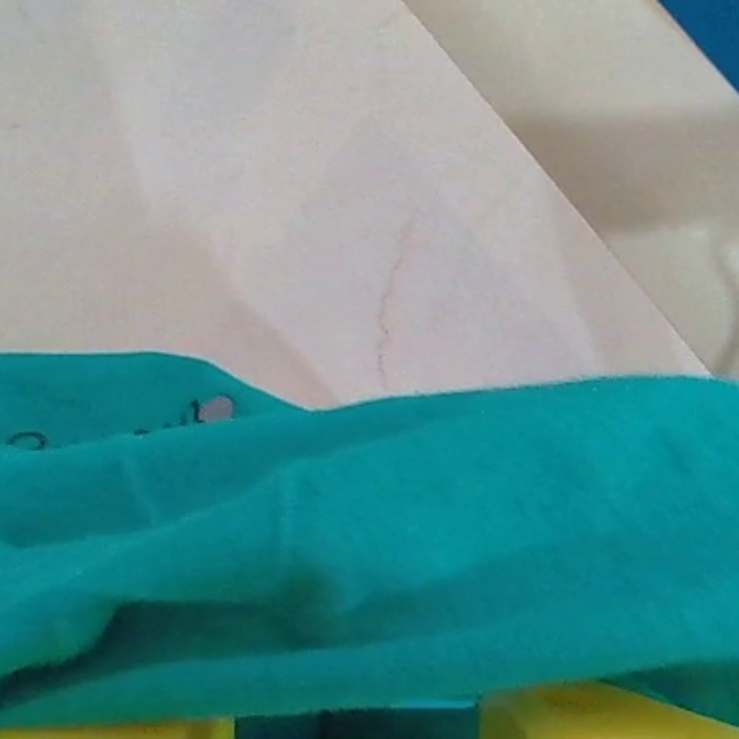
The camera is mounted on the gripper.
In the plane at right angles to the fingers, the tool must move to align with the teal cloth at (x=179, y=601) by 17 millimeters left and 23 millimeters up.
